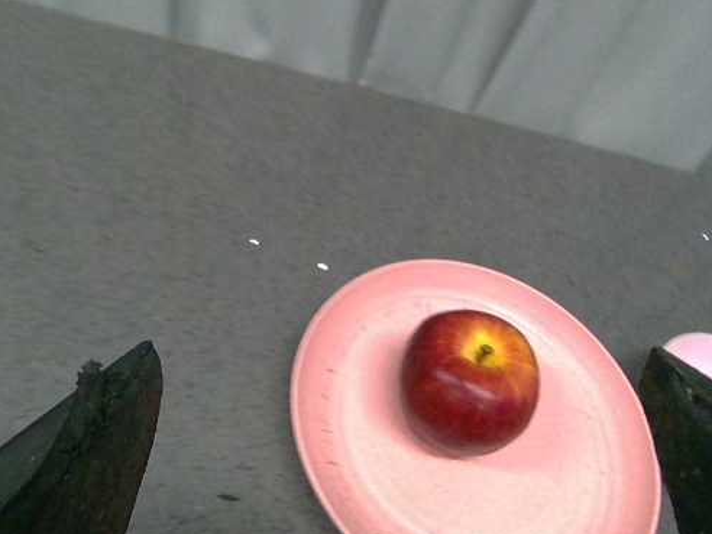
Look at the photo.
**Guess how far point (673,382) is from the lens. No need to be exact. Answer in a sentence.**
Along the camera's viewing axis, point (673,382) is 91 mm out.

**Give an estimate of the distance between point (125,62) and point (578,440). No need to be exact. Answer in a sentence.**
The real-world distance between point (125,62) and point (578,440) is approximately 502 mm.

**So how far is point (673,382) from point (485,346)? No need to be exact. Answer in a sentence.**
distance from point (673,382) to point (485,346) is roughly 224 mm

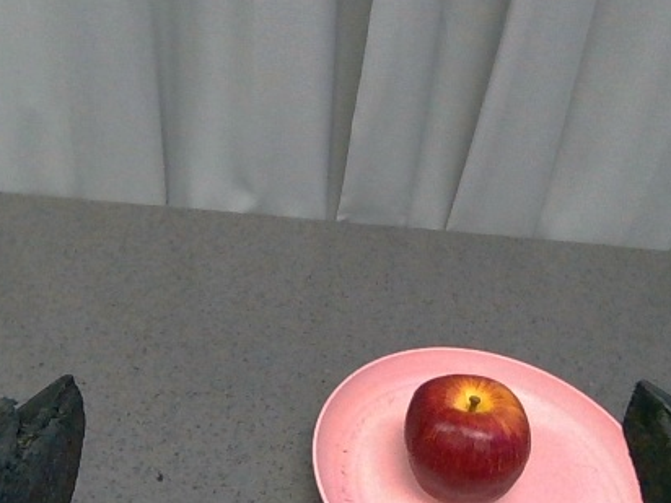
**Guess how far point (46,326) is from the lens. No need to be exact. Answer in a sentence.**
Along the camera's viewing axis, point (46,326) is 544 mm out.

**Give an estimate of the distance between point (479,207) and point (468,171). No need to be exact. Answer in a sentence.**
The real-world distance between point (479,207) and point (468,171) is approximately 49 mm.

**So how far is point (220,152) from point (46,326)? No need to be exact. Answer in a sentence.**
distance from point (220,152) to point (46,326) is roughly 280 mm

